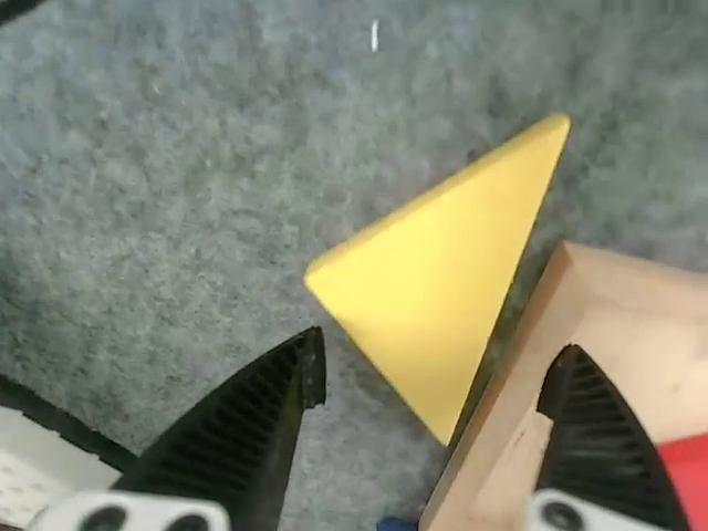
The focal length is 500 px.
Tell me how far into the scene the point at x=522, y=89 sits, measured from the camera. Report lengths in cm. Roughly 11.4 centimetres
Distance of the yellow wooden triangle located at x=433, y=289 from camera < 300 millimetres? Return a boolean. True
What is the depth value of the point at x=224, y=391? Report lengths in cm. Roughly 10.3 centimetres
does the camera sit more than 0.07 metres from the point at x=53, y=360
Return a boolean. True
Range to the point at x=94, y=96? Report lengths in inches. Roughly 4.7 inches
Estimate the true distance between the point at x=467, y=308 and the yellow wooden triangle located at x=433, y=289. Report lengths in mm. Roughly 11 millimetres
